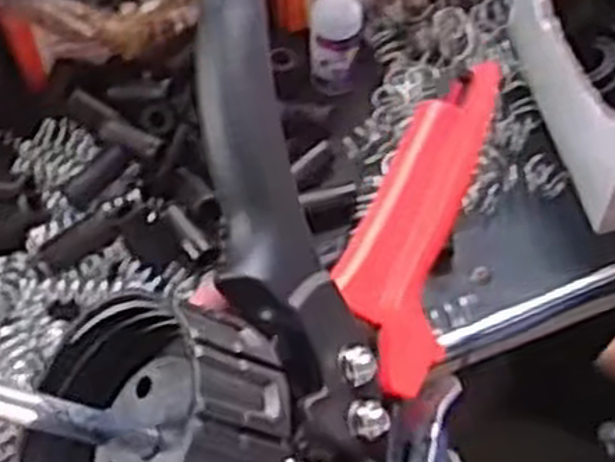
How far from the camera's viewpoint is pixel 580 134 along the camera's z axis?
1.532ft

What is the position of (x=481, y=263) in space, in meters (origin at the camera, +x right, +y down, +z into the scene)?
(0.084, 0.015, 0.482)

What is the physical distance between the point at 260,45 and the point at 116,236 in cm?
19.9

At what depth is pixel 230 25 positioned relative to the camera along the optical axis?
279 millimetres

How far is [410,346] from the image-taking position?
0.304m

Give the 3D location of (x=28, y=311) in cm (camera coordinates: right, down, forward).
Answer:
(-12.3, 3.6, 45.1)

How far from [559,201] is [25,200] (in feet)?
0.842

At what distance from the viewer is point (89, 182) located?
0.468 meters

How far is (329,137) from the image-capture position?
511 mm

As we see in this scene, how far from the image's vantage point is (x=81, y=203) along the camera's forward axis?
46.8 centimetres

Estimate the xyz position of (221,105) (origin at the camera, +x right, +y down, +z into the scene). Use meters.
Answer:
(-0.023, -0.034, 0.275)

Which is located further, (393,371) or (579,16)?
(579,16)

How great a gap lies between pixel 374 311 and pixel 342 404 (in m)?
0.035

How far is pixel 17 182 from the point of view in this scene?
0.472 meters

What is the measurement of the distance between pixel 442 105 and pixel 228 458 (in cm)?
17.1

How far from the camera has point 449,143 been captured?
343 millimetres

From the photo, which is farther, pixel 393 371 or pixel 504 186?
pixel 504 186

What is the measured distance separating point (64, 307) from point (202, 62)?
20.7 centimetres

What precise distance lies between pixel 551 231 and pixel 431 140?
0.174 metres

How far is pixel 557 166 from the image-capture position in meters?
0.498
